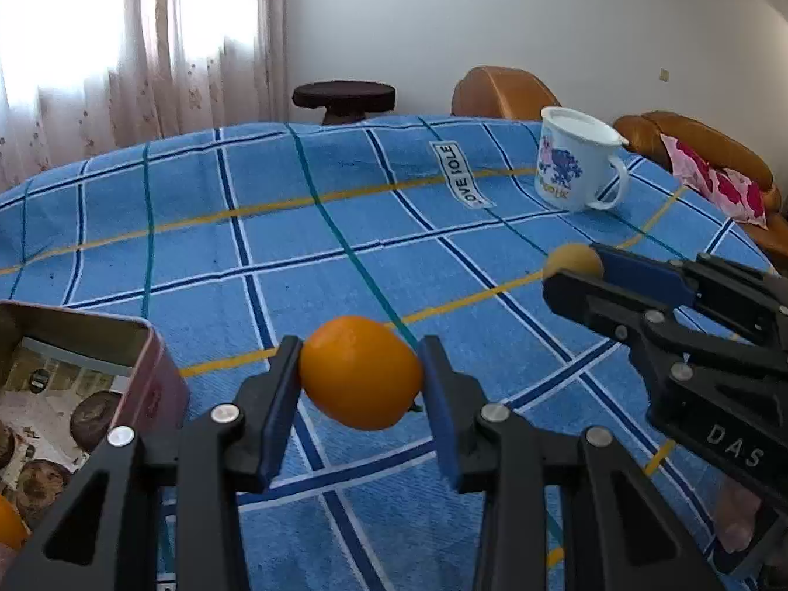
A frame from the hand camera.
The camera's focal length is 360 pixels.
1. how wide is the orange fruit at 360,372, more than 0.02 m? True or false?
True
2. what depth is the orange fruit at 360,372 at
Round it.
About 0.10 m
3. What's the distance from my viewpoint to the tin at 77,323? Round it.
About 0.15 m
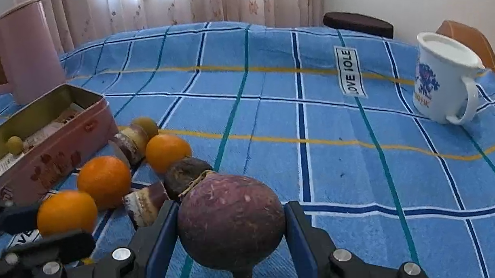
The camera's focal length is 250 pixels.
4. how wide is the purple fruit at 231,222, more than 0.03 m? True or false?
True
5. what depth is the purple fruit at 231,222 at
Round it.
About 0.09 m
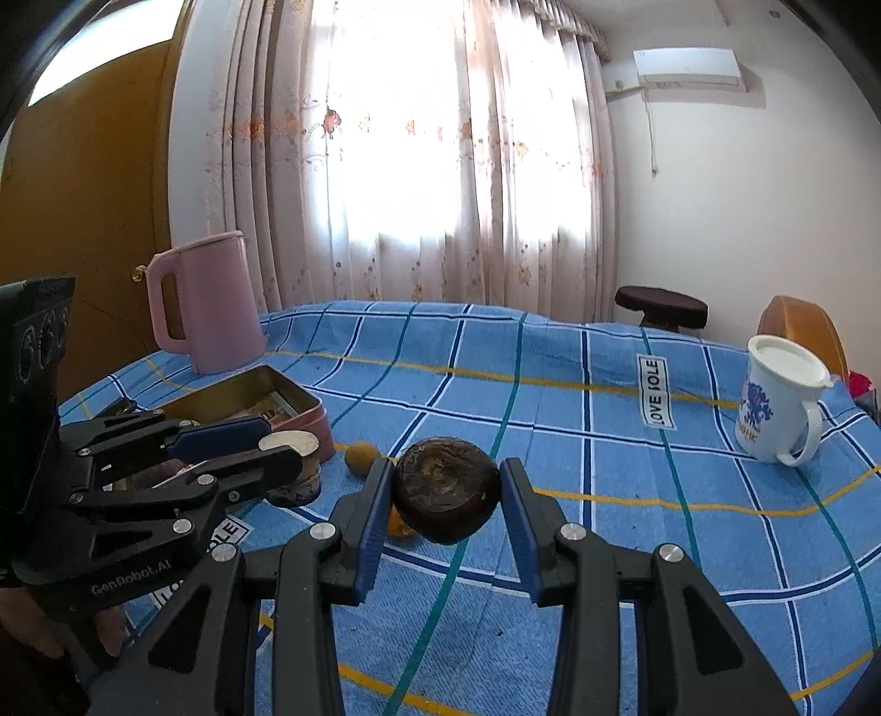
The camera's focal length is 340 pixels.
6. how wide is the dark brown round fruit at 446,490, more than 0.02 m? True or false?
True
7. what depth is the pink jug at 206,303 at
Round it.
About 0.41 m
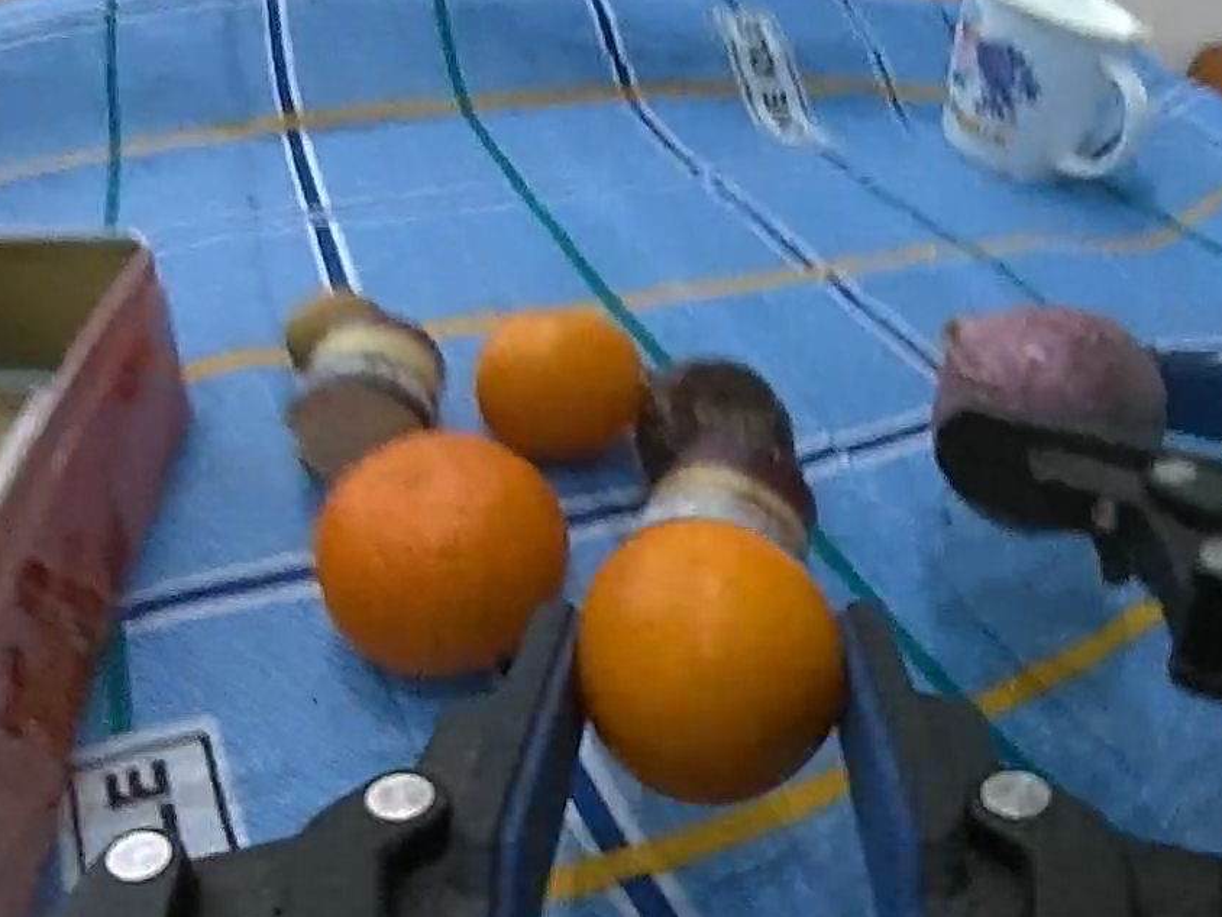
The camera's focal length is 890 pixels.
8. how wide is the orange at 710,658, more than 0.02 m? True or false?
True
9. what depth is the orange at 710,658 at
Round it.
About 0.10 m
